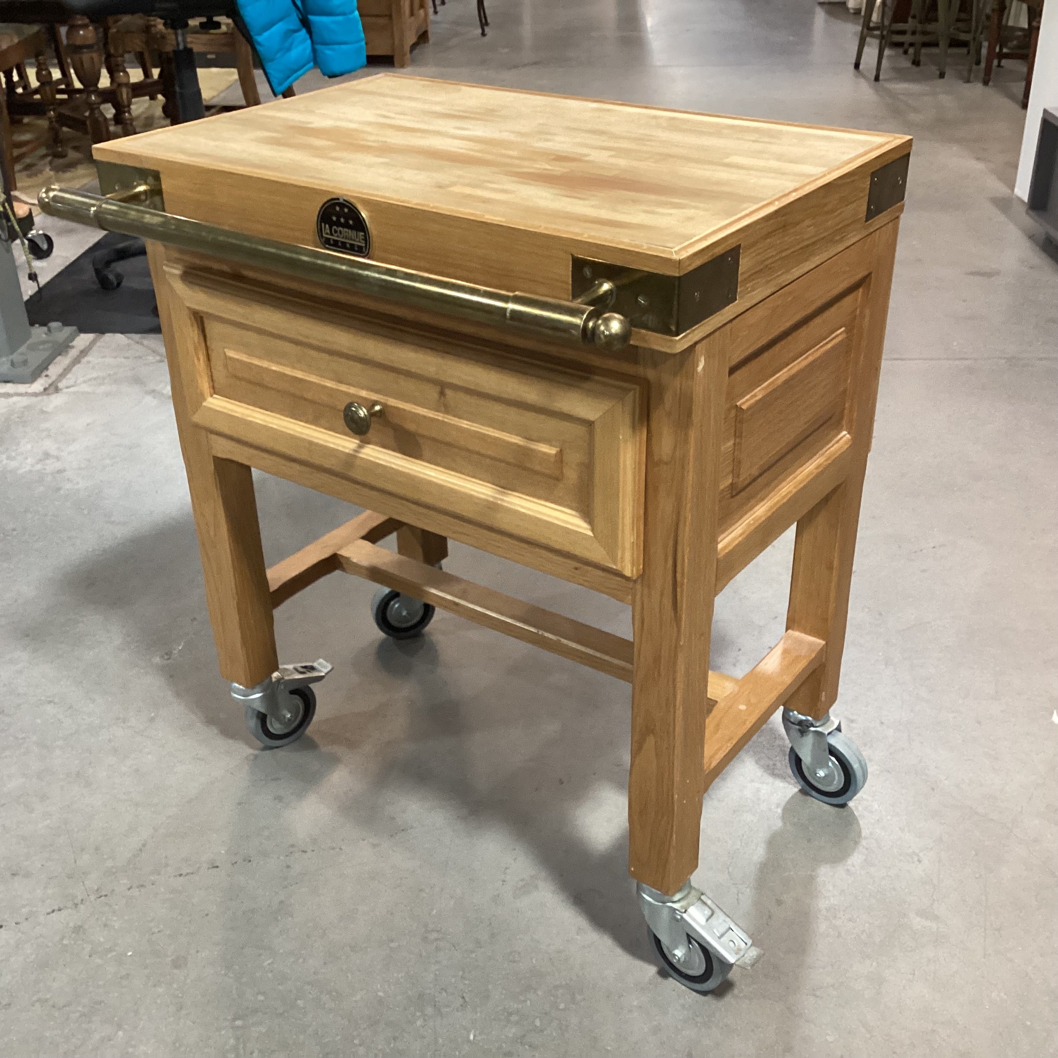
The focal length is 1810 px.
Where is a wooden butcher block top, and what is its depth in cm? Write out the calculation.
Position in the image: (537, 188)
Edge pixels: (100, 150), (900, 208)
Apparent span = sqrt((900 - 100)^2 + (208 - 150)^2) = 802 px
Actual span ≈ 87.9 cm
Depth = focal length * actual span / apparent span = 1810 * 87.9 / 802 = 198.4 cm
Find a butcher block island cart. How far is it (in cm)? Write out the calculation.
Position in the image: (536, 398)
Edge pixels: (181, 125), (860, 760)
Apparent span = sqrt((860 - 181)^2 + (760 - 125)^2) = 930 px
Actual span ≈ 104.1 cm
Depth = focal length * actual span / apparent span = 1810 * 104.1 / 930 = 202.6 cm
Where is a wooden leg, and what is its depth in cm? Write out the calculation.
Position in the image: (675, 616)
Edge pixels: (662, 891), (692, 349)
Apparent span = sqrt((692 - 662)^2 + (891 - 349)^2) = 543 px
Actual span ≈ 58.6 cm
Depth = focal length * actual span / apparent span = 1810 * 58.6 / 543 = 195.3 cm
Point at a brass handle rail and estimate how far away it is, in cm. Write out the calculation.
Position in the image: (350, 271)
Edge pixels: (37, 199), (629, 334)
Apparent span = sqrt((629 - 37)^2 + (334 - 199)^2) = 607 px
Actual span ≈ 63.4 cm
Depth = focal length * actual span / apparent span = 1810 * 63.4 / 607 = 189.1 cm
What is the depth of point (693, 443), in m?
1.828
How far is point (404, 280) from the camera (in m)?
1.857
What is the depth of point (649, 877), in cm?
216.6
